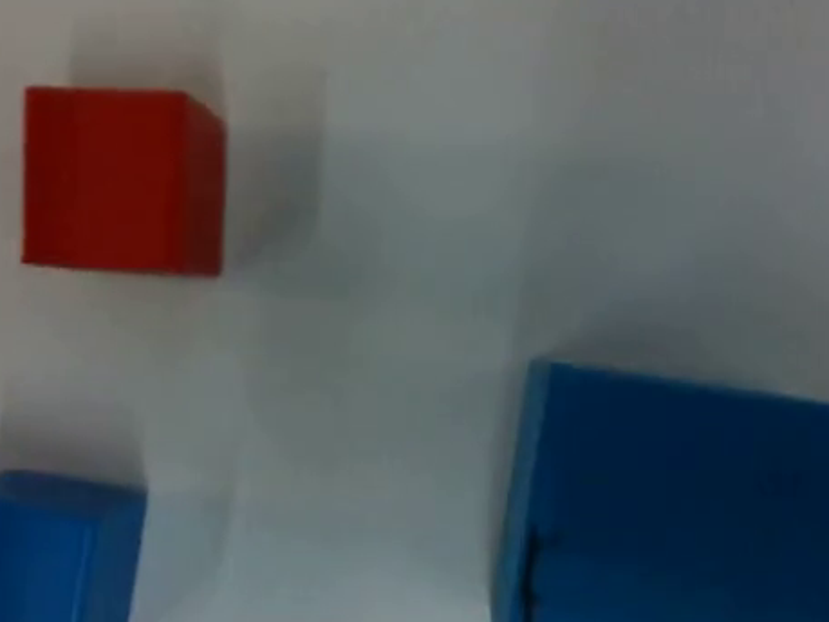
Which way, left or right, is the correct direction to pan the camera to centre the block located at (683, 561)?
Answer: Right.
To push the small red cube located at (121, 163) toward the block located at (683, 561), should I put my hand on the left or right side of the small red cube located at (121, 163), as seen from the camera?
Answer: Left.
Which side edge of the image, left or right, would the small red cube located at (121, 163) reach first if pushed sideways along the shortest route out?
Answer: Left.
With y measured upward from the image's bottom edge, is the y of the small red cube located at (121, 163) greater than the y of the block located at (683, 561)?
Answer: Yes.
